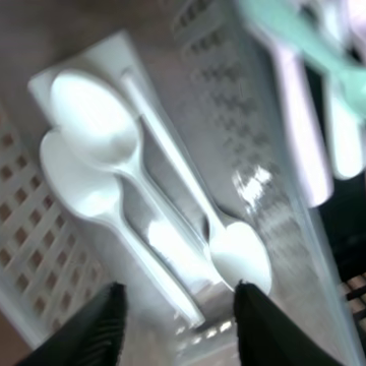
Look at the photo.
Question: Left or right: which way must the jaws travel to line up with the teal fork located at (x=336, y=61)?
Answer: right

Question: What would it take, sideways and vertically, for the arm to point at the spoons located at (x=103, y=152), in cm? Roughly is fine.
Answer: 4 left / 1 up

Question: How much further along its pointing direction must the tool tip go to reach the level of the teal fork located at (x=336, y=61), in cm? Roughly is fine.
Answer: 12

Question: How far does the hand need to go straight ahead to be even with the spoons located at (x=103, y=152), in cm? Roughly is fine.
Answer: 10

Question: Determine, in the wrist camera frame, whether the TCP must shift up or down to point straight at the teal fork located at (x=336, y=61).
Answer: up

